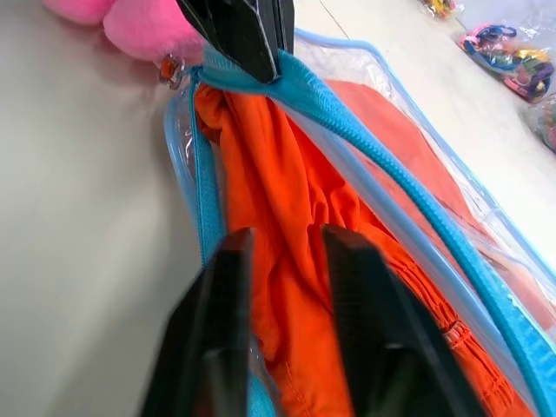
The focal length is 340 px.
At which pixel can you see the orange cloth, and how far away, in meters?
[295, 217], 0.129 meters

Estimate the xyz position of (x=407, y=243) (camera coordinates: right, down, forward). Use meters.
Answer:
(0.037, 0.009, 0.094)

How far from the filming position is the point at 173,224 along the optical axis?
0.141 meters

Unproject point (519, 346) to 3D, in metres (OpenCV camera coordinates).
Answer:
(0.054, 0.030, 0.073)

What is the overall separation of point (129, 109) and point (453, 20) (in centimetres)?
64.6

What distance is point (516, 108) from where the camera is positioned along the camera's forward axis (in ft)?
1.522

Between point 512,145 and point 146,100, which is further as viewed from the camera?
point 512,145

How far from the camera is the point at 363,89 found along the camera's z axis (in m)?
0.228

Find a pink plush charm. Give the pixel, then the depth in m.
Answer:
(143, 30), 0.159 m

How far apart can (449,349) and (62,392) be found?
104 millimetres

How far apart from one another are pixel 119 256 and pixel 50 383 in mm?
44

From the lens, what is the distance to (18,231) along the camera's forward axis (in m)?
0.115

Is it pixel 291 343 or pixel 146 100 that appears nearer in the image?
pixel 291 343

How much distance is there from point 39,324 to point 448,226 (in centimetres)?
12.0

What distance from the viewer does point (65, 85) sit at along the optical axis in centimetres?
15.5

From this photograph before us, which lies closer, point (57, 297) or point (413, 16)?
point (57, 297)

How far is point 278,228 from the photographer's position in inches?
5.22

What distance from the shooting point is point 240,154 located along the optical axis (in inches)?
5.41

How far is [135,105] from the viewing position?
0.166 meters
